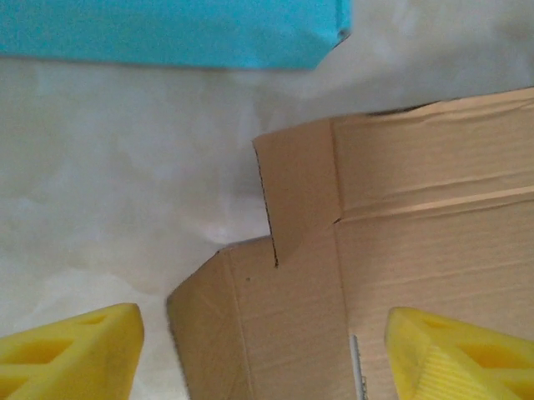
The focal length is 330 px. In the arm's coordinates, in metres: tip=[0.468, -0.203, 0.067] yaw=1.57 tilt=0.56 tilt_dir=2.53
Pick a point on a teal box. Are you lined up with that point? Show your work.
Teal box: at (204, 33)
Spot straight below the gripper: (230, 287)
Offset right in the image ≈ -0.013 m
Offset up in the image ≈ 0.091 m
Image right, in the arm's axes = (cos(yaw), sin(yaw)) = (cos(1.57), sin(1.57)) = (0.001, 1.000)
Image up, in the arm's axes = (-sin(yaw), cos(yaw)) = (-1.000, 0.001)
Move = offset right · image right + offset up · image up = -0.013 · (0.001, 1.000) + 0.091 · (-1.000, 0.001) = (-0.091, -0.013) m
Goal = tip + move = (0.468, -0.203) + (-0.091, -0.013) = (0.377, -0.216) m
Length of the move = √((-0.091)² + (-0.013)²) = 0.092 m
Lined up (within 0.02 m)? 0.092 ≥ 0.02, so no
